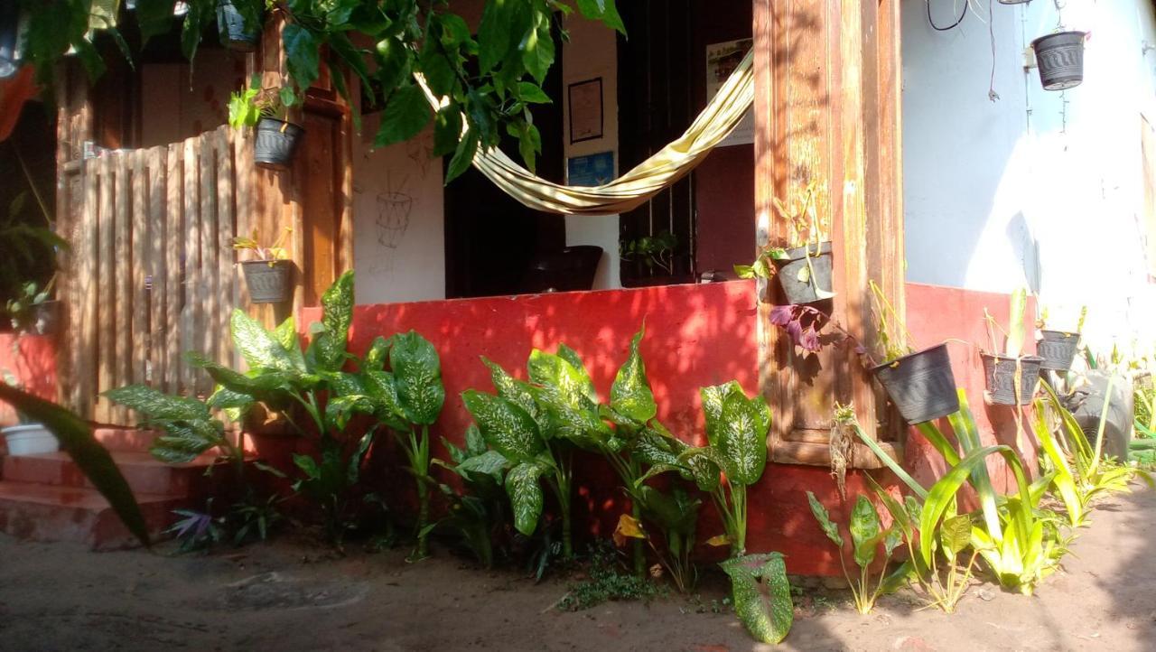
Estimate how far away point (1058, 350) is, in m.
5.01
